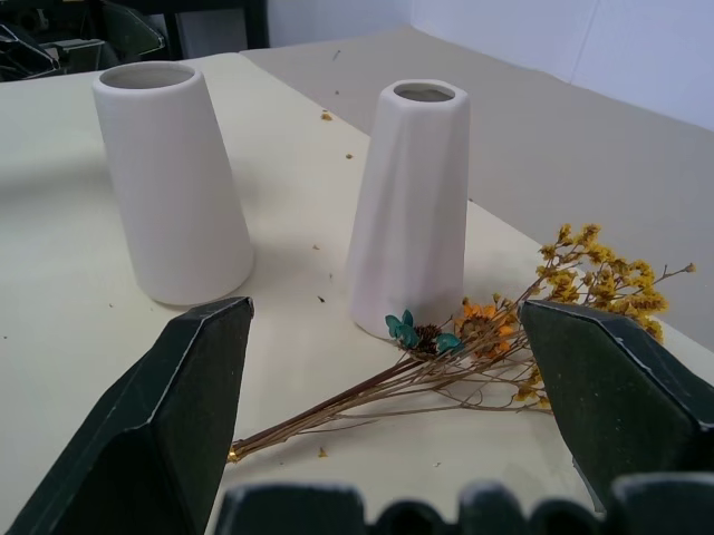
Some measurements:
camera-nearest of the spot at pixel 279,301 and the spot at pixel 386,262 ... The spot at pixel 386,262.
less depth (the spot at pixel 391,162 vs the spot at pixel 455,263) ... The spot at pixel 391,162.
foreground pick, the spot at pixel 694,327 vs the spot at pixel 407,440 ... The spot at pixel 407,440.
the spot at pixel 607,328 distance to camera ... 0.073 metres.
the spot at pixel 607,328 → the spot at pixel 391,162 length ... 0.153 metres.
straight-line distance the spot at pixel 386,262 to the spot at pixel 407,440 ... 0.092 metres.
